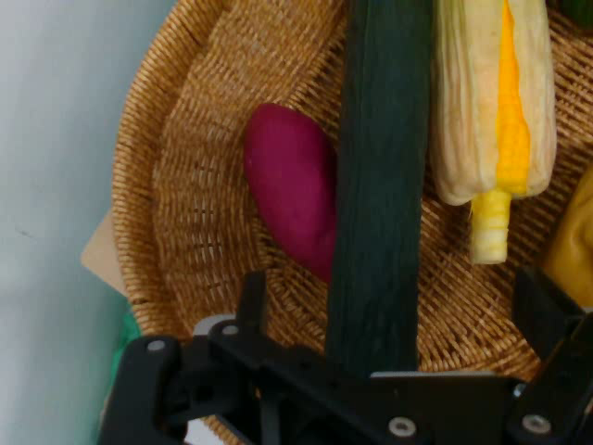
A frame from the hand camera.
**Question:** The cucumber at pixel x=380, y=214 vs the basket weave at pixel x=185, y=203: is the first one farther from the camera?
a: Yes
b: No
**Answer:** b: No

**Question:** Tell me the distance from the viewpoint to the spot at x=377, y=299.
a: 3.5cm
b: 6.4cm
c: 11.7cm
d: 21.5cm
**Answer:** d: 21.5cm

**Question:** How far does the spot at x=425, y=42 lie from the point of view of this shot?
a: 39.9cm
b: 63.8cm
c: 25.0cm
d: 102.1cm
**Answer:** c: 25.0cm

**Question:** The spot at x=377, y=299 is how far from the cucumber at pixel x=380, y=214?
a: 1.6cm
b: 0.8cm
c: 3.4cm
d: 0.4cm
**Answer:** c: 3.4cm

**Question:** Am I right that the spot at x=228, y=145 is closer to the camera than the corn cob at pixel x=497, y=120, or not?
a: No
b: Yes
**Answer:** a: No

